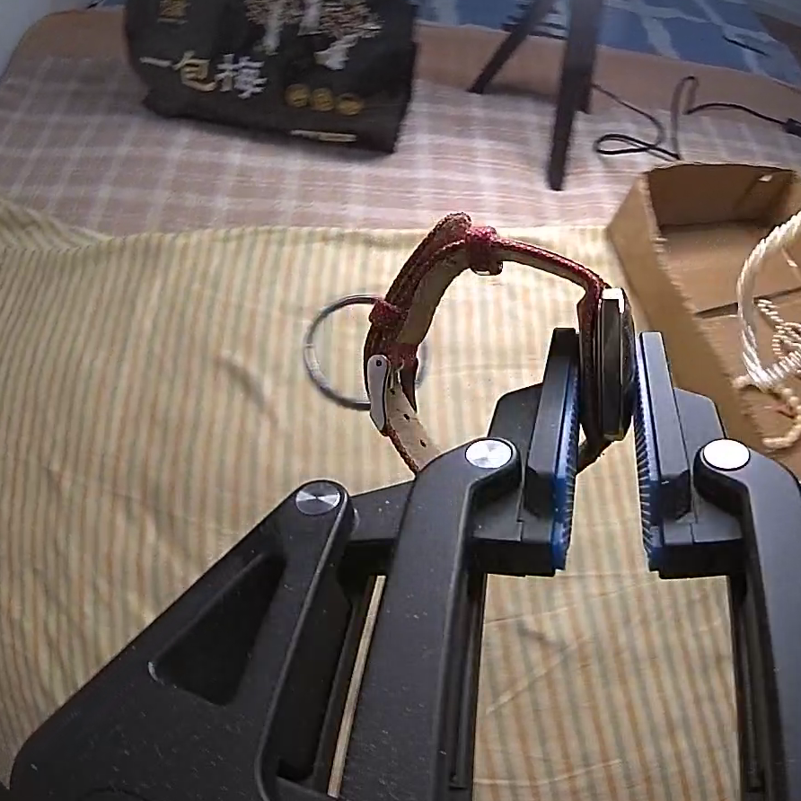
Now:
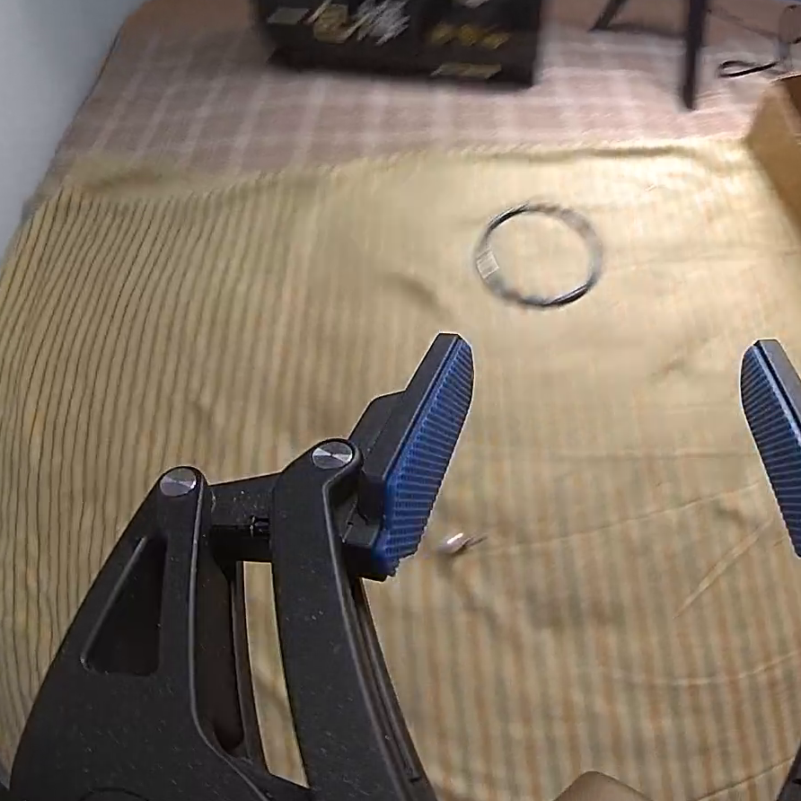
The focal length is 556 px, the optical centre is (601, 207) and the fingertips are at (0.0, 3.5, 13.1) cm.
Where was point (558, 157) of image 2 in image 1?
[401, 242]
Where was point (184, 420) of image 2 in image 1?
[38, 484]
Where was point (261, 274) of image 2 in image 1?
[106, 344]
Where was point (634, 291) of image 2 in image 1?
[461, 397]
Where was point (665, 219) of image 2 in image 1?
[506, 318]
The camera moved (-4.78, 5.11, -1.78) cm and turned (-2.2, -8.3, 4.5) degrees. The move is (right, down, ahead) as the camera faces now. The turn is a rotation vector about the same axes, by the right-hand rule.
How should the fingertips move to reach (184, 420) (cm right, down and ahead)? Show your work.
Match in image 1: (38, 484)
Lens distortion: too large to triangulate
Depth ~ 20.6 cm
Right of the camera ~ -21.1 cm
Down from the camera ~ 10.8 cm
From the fingertips = (right, down, depth) - fingertips = (-21.1, 10.8, 20.6) - (0.0, 3.5, 13.1) = (-21.1, 7.3, 7.5) cm
Would closing now pinch that exact spot? no
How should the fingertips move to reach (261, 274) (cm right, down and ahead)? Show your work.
Match in image 1: (106, 344)
Lens distortion: too large to triangulate
Depth ~ 27.1 cm
Right of the camera ~ -19.3 cm
Down from the camera ~ 3.8 cm
From the fingertips = (right, down, depth) - fingertips = (-19.3, 3.8, 27.1) - (0.0, 3.5, 13.1) = (-19.3, 0.3, 14.0) cm
Would closing now pinch that exact spot? no
